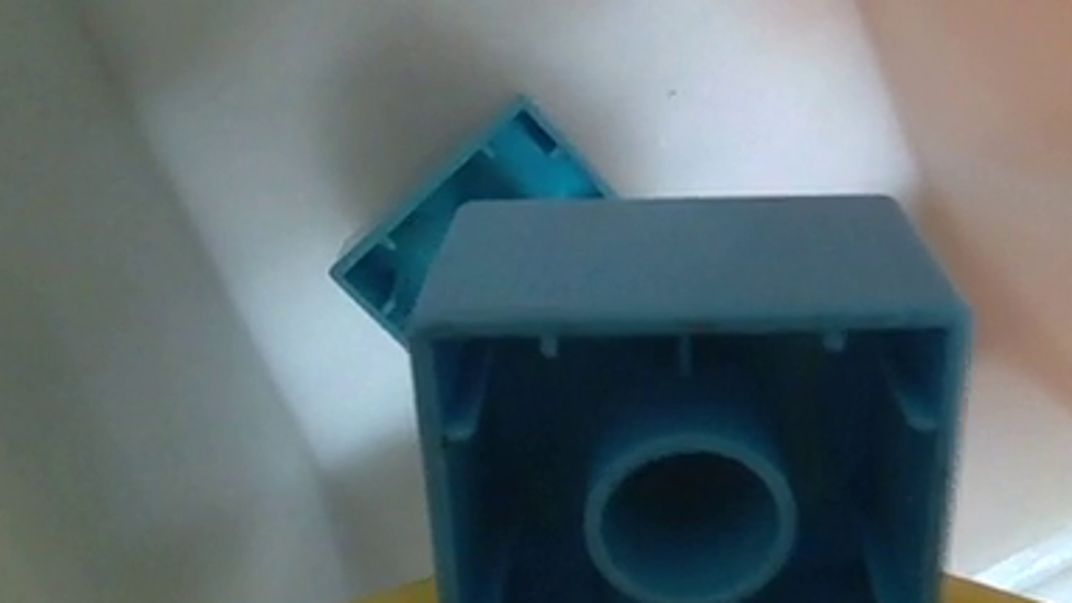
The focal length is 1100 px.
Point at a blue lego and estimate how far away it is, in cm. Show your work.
Location: (688, 402)
Edge pixels: (436, 544), (941, 544)
Apparent size = 941 - 436 = 505 px
Real size ≈ 3.2 cm
Distance = focal length × real size / apparent size = 1100 × 3.2 / 505 = 7.0 cm
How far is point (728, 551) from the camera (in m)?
0.074
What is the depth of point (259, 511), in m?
0.134
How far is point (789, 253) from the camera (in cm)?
7.1
